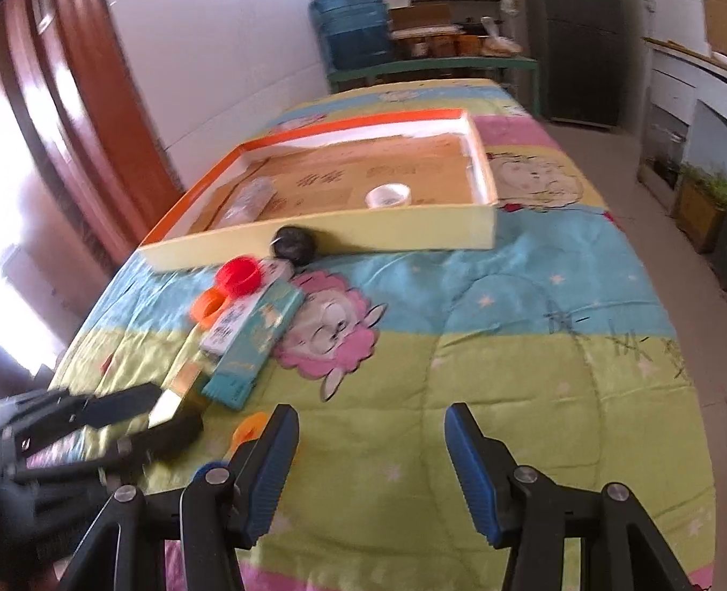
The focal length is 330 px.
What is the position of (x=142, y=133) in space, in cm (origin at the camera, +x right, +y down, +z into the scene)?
(-30.1, -22.9, 33.6)

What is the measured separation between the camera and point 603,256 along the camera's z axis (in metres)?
0.173

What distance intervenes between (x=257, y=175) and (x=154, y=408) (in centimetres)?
30.0

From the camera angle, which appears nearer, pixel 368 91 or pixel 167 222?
pixel 167 222

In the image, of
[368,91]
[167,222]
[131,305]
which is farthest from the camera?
[368,91]

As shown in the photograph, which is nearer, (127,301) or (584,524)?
(584,524)

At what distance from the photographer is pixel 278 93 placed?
0.706 meters

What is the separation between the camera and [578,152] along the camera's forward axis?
1.398m

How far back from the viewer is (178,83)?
0.382 metres

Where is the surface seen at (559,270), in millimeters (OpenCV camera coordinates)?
(118, -17, 173)

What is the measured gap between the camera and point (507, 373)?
0.450 ft

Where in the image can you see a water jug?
(357, 23)

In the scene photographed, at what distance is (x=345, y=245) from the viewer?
0.217 m

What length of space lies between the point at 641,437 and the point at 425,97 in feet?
1.999

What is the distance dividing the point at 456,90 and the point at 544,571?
70.4 cm

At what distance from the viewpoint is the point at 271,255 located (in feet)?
0.763

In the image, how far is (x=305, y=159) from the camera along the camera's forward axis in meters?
0.367

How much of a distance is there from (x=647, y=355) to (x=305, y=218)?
0.214 metres
